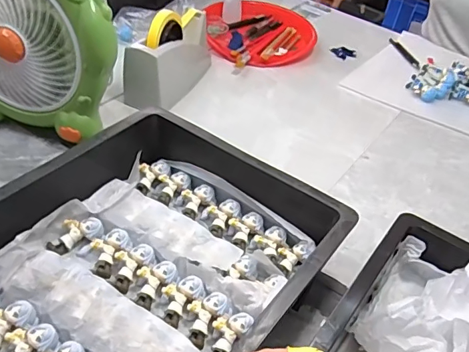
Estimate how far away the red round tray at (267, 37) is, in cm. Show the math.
Endpoints: (206, 34), (317, 34)
Actual span ≈ 22.9 cm
Apparent span = 317 - 206 = 111 px
Focal length ≈ 440 px
Depth = focal length · actual span / apparent span = 440 · 22.9 / 111 = 90.8 cm
